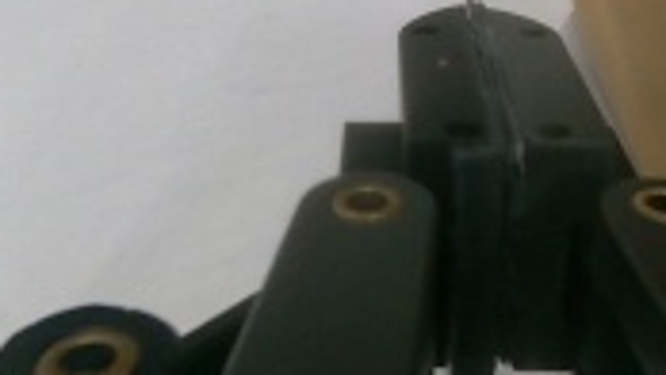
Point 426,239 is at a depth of 76 millimeters.
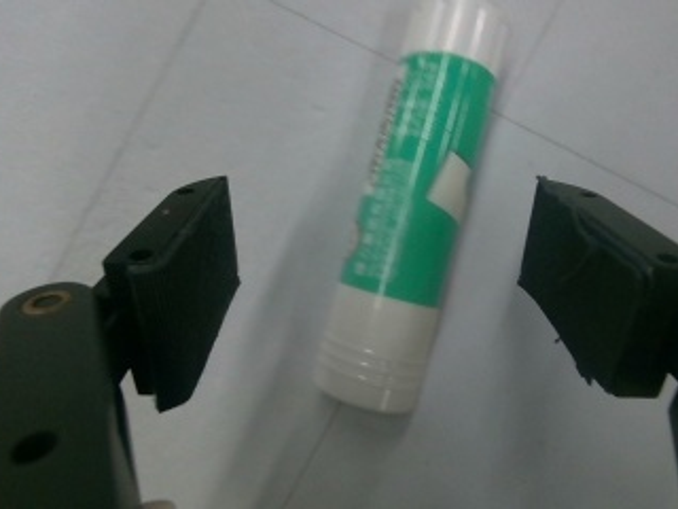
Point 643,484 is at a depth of 115 millimeters.
